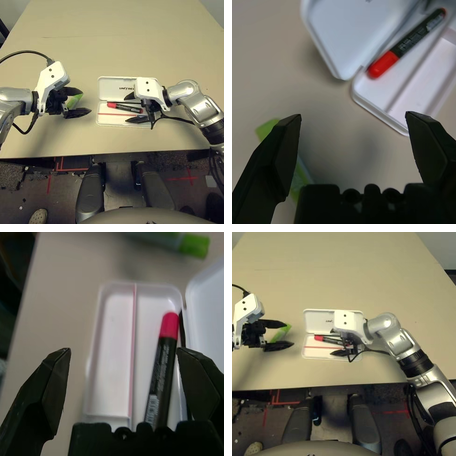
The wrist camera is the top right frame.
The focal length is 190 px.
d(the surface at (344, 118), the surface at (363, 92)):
35 mm
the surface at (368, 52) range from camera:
202 mm
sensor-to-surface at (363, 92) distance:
200 mm
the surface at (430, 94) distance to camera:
205 mm
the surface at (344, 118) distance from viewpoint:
192 mm
